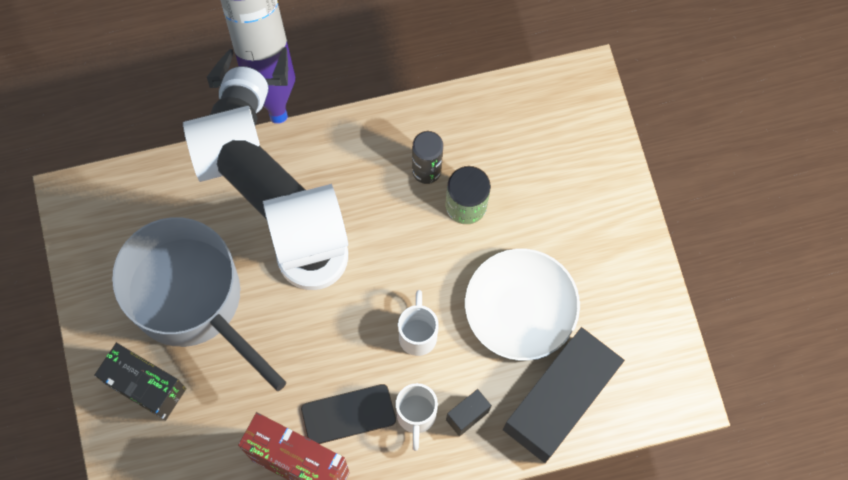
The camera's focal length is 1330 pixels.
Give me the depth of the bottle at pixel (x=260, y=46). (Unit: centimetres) 217 cm from the camera.
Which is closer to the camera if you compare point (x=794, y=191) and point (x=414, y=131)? Point (x=414, y=131) is nearer.
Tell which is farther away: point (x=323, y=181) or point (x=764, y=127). Point (x=764, y=127), I'd say.
